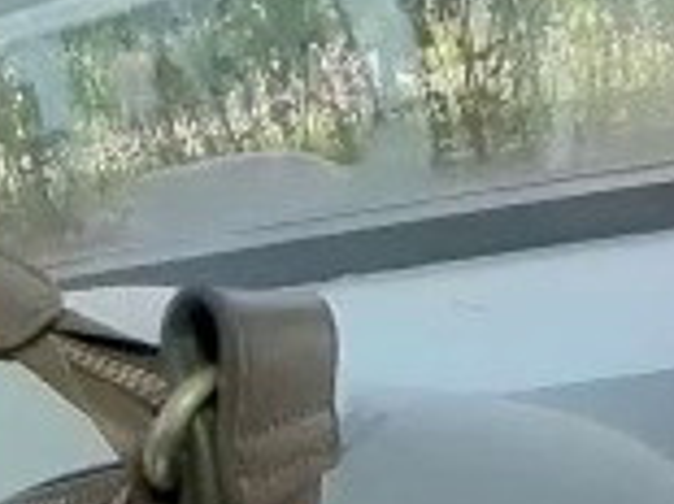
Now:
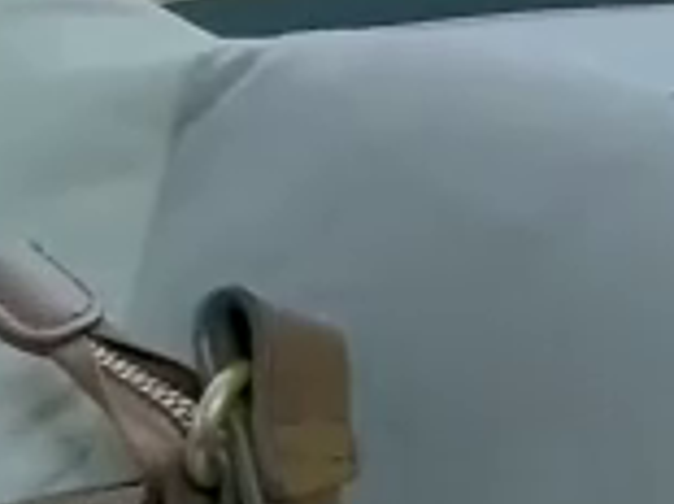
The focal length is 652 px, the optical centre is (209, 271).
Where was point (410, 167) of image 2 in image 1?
[472, 502]
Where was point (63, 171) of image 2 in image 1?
hidden
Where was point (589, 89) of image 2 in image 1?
[576, 445]
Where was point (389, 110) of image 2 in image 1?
[460, 464]
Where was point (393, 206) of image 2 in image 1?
out of view
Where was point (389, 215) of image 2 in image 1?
out of view
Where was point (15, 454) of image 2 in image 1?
out of view
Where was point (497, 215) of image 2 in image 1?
out of view
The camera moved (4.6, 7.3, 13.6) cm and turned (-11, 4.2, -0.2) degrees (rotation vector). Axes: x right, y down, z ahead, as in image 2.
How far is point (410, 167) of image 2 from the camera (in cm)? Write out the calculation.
In image 1: (472, 502)
Lens distortion: too large to triangulate
Estimated depth ≈ 15.3 cm
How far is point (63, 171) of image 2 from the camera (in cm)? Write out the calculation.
In image 1: hidden, so can't triangulate
Estimated depth ≈ 19.7 cm
